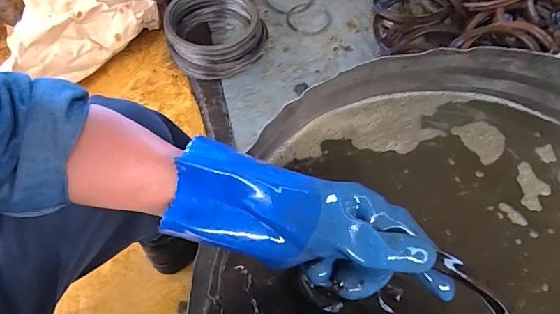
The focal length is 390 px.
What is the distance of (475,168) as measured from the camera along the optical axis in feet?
1.69

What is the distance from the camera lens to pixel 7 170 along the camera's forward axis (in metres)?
0.28

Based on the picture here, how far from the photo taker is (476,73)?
0.53 meters

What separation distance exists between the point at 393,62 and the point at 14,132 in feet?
1.35

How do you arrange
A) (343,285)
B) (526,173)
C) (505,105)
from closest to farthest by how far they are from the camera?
(343,285) < (526,173) < (505,105)

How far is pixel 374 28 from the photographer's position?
39.05 inches

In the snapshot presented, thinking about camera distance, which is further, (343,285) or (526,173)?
(526,173)

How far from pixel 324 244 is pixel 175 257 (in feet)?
1.60

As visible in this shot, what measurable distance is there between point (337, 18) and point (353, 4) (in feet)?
0.22

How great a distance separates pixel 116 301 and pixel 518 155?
699mm

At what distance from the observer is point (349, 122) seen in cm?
54.7

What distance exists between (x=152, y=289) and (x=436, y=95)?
1.950 ft

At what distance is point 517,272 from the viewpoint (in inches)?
18.04

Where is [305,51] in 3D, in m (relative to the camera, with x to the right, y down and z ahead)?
(0.061, -0.260, 0.963)

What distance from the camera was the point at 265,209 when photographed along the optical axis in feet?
0.97

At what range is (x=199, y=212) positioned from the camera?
296 millimetres

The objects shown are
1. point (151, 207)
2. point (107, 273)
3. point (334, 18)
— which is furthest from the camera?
point (334, 18)

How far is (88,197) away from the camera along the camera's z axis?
0.31 metres

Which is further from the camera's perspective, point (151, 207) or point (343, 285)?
point (151, 207)

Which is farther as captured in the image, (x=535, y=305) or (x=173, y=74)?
(x=173, y=74)

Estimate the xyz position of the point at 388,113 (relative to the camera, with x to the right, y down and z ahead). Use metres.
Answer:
(0.149, -0.060, 0.555)

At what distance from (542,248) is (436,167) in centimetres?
13.9

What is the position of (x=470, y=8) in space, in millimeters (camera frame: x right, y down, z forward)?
(441, -349, 946)
